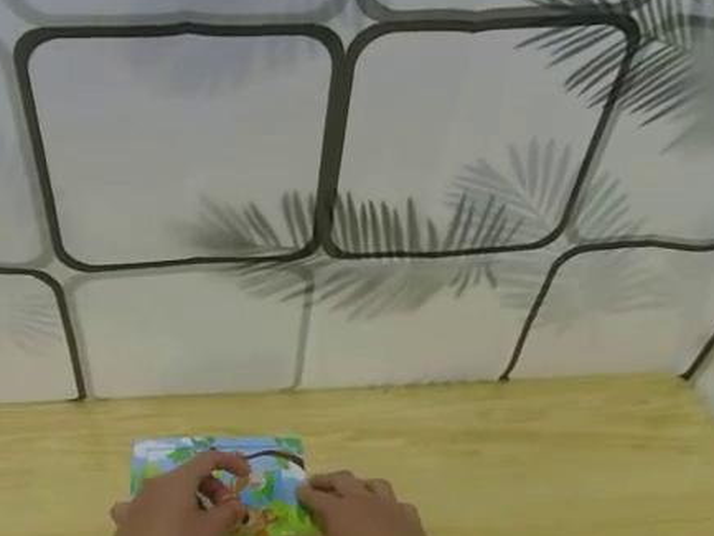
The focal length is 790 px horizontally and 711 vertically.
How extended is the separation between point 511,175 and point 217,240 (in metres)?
0.219

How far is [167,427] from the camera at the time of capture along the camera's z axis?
0.674m

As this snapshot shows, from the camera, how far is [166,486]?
526 mm

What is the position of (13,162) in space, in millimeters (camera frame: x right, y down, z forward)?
(-220, -76, 499)

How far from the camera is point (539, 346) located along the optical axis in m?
0.757

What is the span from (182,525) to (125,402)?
0.760 ft

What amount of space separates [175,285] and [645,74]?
0.363 meters

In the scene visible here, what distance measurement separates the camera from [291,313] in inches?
25.46

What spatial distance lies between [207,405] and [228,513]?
0.618 ft

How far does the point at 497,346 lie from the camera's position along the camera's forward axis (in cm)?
73.3

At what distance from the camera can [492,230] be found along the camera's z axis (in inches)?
24.75

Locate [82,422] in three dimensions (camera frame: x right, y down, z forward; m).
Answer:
(-0.243, 0.151, 0.670)

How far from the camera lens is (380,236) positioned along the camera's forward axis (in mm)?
606

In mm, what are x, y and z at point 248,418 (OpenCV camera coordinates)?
(-97, 151, 698)

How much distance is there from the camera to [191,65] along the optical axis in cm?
48.5

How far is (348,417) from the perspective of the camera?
0.714 meters
